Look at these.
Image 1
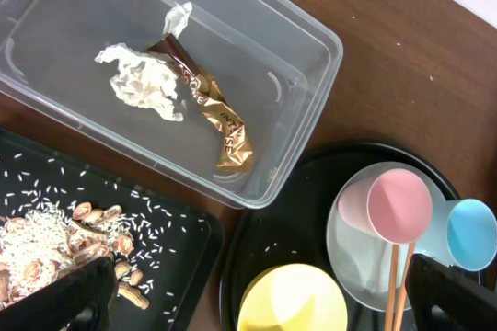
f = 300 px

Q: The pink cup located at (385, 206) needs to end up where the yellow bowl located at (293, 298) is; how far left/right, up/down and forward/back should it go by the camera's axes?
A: 0.096 metres left, 0.112 metres down, 0.030 metres forward
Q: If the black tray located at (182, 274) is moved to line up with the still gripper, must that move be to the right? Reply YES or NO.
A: YES
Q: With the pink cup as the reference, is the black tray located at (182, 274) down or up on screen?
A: down
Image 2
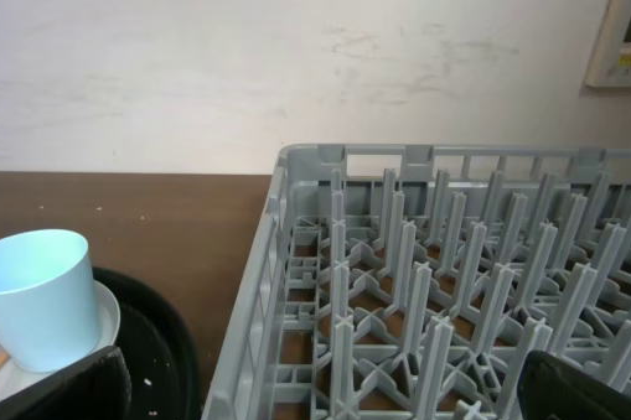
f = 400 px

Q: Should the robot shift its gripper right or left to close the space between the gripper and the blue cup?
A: left
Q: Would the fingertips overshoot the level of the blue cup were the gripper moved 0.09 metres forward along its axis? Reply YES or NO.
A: NO
